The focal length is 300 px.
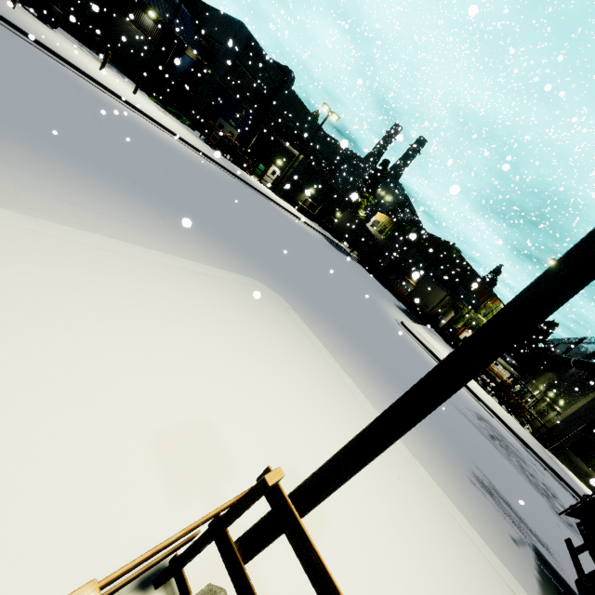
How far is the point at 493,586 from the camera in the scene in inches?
177

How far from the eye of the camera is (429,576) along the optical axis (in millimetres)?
3754

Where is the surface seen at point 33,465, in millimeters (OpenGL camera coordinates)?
(-1829, -1164, -2064)

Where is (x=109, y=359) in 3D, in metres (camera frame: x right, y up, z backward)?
(-1.96, -0.64, -3.09)

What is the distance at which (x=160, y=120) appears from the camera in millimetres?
18625

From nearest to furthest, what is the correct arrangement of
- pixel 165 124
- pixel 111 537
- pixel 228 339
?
pixel 111 537 < pixel 228 339 < pixel 165 124

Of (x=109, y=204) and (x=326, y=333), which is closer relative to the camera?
(x=109, y=204)

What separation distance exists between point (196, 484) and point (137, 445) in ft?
2.10

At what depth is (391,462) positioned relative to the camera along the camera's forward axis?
5.32 metres

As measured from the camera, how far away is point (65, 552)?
1.85 metres

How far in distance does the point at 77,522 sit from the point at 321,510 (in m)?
2.45

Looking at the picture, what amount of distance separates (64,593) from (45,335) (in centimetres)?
206

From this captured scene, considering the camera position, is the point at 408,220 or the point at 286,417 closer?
the point at 286,417

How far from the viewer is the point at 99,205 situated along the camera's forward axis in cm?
600

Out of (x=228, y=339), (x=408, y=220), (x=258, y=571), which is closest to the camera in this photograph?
(x=258, y=571)

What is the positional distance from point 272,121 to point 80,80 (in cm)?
2556

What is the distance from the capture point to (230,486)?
2908 millimetres

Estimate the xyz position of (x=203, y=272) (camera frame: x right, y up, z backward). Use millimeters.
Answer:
(-1933, 505, -6094)

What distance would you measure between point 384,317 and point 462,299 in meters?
26.8

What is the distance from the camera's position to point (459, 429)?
1084 centimetres

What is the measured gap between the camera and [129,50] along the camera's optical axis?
29.8 meters

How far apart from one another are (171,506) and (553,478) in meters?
21.0

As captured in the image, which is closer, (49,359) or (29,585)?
(29,585)
